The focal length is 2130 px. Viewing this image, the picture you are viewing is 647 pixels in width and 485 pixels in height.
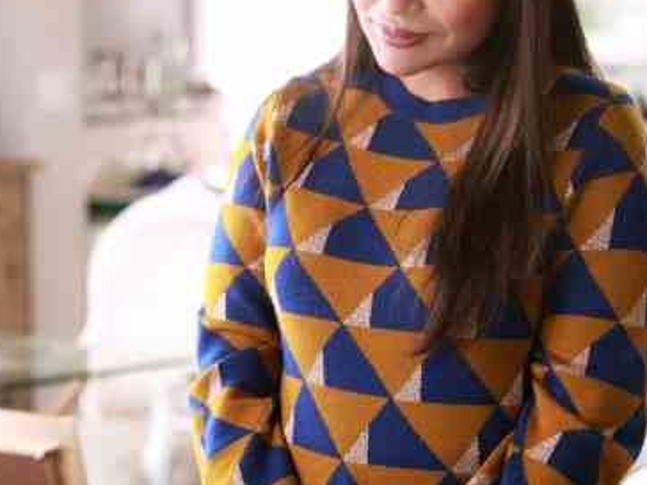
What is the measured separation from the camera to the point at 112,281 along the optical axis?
4.35 meters

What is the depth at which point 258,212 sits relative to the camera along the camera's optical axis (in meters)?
1.73

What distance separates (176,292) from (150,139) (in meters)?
3.09

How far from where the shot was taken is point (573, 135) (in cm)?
165

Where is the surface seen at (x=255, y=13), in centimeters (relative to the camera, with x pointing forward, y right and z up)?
(809, -26, 87)

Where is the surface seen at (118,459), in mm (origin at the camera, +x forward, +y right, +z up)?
(4349, -418, -442)

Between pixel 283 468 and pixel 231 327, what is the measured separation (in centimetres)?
12

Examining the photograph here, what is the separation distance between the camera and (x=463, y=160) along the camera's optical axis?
1652mm

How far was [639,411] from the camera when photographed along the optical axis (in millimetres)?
1645

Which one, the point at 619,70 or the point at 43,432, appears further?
the point at 619,70

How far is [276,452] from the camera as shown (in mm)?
1686

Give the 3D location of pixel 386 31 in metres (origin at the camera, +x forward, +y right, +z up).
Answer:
(1.65, 0.05, 0.16)

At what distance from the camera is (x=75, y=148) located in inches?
268

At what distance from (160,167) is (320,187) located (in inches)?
219

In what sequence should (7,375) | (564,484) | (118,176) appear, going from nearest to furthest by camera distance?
(564,484), (7,375), (118,176)

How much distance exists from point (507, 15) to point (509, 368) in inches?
11.0

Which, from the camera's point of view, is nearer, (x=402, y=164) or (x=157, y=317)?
(x=402, y=164)

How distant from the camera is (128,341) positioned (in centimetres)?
415

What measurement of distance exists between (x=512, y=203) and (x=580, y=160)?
68mm

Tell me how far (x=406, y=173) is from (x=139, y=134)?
5.76 metres

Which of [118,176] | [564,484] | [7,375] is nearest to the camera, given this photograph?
[564,484]

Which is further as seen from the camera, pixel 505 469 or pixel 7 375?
pixel 7 375

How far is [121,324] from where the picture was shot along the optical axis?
4353 mm
